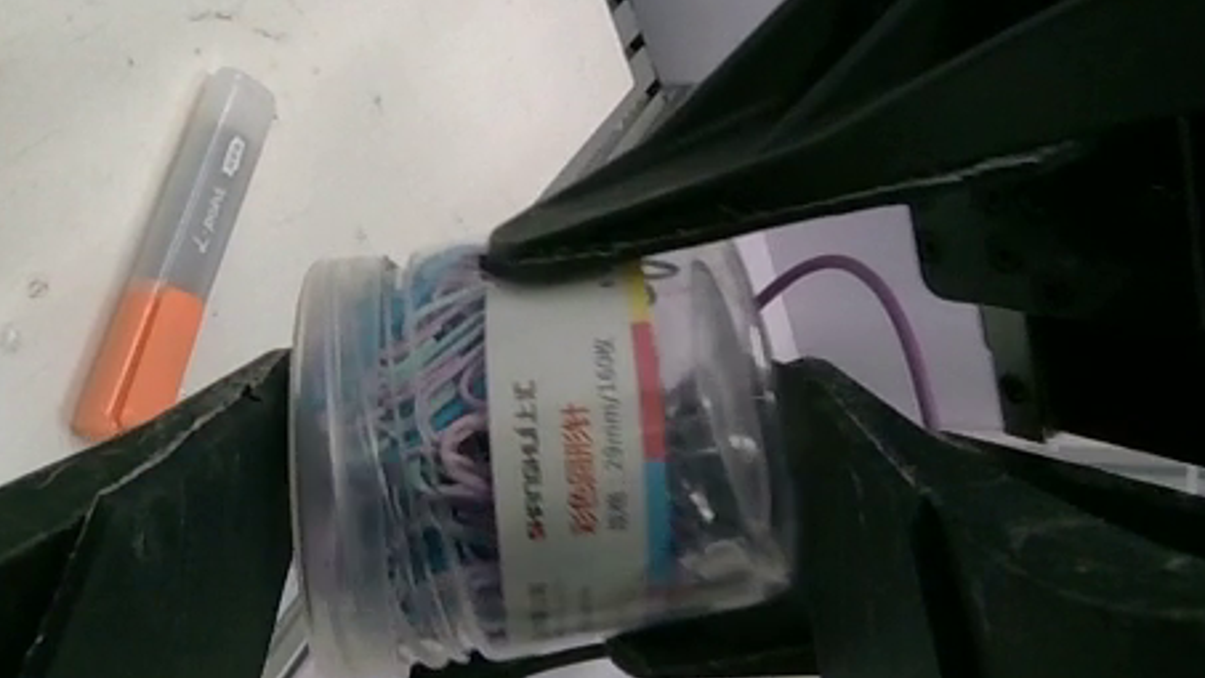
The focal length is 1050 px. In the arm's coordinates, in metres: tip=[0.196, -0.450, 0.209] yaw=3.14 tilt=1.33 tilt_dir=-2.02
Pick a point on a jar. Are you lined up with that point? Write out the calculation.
Jar: at (538, 469)
Where the gripper would land, going straight down: (543, 377)
Offset right in the image ≈ -0.021 m
Offset up in the image ≈ -0.013 m
Image right, in the arm's axes = (cos(yaw), sin(yaw)) = (cos(3.14), sin(3.14)) = (-1.000, 0.002)
Image up, in the arm's axes = (-sin(yaw), cos(yaw)) = (-0.002, -1.000)
Move = offset right × image right + offset up × image up = -0.021 × (-1.000, 0.002) + (-0.013) × (-0.002, -1.000) = (0.021, 0.013) m
New position = tip + move = (0.196, -0.450) + (0.021, 0.013) = (0.217, -0.437) m
Length of the move = √(0.021² + 0.013²) = 0.025 m
Lined up (within 0.02 m)? 0.025 ≥ 0.02, so no
